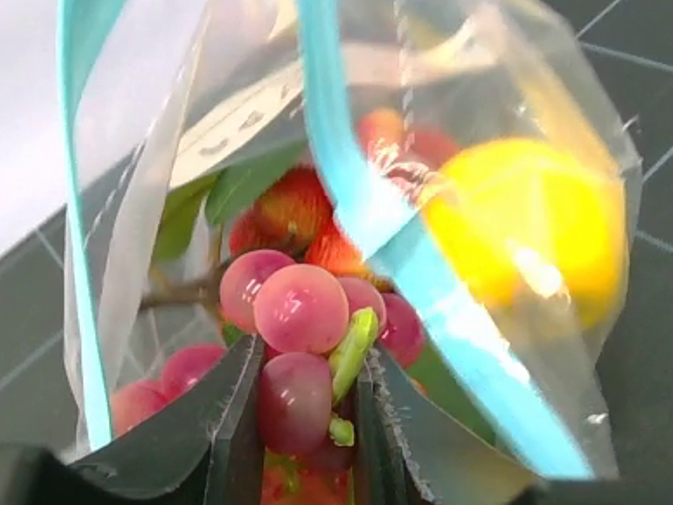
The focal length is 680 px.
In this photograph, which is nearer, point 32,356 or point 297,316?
point 297,316

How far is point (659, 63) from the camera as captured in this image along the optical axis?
0.39m

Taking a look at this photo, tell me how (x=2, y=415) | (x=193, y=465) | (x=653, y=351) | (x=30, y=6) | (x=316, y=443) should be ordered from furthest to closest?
(x=30, y=6) → (x=2, y=415) → (x=653, y=351) → (x=316, y=443) → (x=193, y=465)

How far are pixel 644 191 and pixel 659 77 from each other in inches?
3.46

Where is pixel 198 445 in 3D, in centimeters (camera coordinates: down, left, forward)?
(2.5, 1.8, 8.6)

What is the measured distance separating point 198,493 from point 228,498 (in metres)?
0.02

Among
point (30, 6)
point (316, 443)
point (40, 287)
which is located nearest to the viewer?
point (316, 443)

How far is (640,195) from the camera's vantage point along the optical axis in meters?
0.34

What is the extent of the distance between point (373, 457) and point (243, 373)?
0.100ft

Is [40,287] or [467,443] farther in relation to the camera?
[40,287]

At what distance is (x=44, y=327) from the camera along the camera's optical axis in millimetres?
424

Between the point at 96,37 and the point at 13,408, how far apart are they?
1.093ft

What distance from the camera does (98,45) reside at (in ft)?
0.38

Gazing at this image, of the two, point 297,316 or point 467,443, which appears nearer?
point 467,443

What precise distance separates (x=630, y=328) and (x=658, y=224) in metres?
0.06

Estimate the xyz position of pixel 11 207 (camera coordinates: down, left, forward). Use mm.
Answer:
(-36, 263, 541)

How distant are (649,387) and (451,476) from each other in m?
0.23

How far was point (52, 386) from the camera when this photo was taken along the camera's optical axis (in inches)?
15.27

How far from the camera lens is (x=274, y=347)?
5.31 inches

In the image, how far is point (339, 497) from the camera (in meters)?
0.14

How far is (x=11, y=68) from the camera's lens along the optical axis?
1.645 feet

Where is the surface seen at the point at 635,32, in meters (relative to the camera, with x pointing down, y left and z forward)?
(-0.133, -0.180, 0.416)

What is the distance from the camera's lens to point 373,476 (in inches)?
3.95
